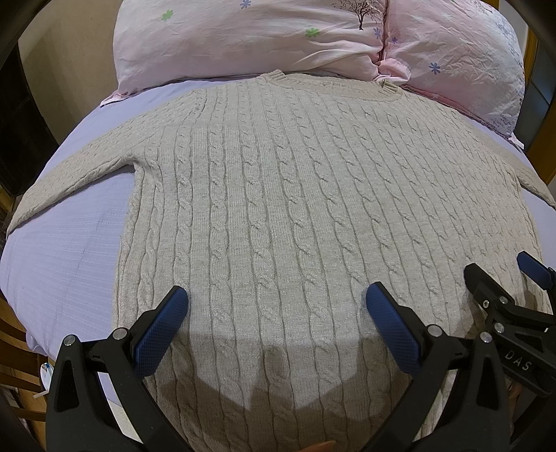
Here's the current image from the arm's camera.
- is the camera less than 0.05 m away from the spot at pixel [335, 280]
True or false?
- False.
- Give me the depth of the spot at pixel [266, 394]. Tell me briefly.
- It's 0.087 m away.
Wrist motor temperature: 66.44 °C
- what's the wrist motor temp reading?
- The wrist motor is at 66.44 °C.
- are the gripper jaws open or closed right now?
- They're open, with clear gaps between the black fingers.
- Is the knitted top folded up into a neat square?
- No, it's spread out flat with its sleeves out to the sides.
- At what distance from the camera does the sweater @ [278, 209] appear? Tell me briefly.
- The depth is 0.140 m.
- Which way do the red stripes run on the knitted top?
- No red stripes, it's plain beige cable knit.
